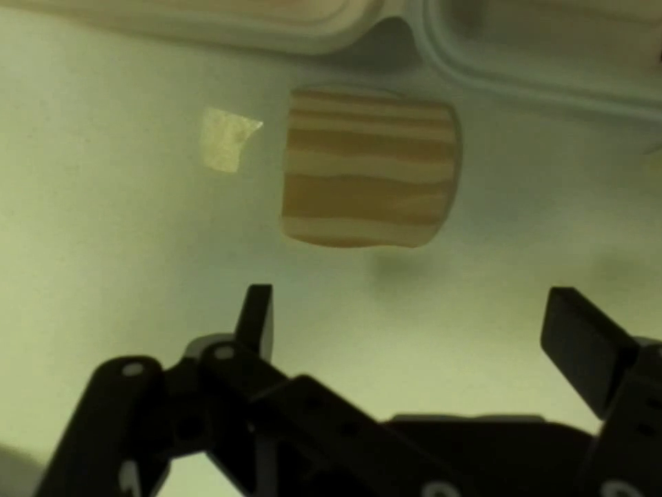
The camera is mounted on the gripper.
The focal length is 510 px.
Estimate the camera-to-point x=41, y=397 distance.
0.220 m
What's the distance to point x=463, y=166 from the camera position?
0.213 m
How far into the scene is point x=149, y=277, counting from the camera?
0.211 m
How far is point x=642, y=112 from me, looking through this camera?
0.177 m
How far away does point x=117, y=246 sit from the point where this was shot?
0.205 m
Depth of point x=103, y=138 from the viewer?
0.192 m
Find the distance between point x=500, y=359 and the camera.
0.245 m
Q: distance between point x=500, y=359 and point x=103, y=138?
0.201 m
